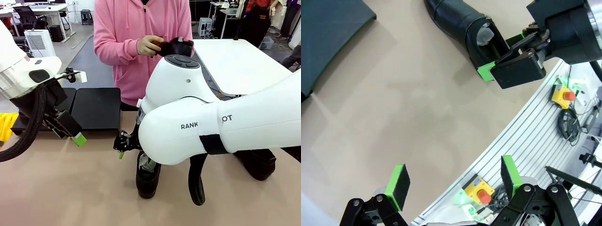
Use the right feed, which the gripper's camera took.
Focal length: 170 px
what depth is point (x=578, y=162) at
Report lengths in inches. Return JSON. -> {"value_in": 28.6}
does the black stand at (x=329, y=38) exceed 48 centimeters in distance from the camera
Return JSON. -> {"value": false}
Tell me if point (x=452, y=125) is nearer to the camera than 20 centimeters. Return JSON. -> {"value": false}
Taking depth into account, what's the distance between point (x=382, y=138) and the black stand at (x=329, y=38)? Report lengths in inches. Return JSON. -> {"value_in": 9.5}
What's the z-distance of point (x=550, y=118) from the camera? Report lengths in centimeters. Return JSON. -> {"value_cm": 63.6}
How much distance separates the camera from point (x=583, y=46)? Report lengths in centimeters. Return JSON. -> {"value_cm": 11.9}
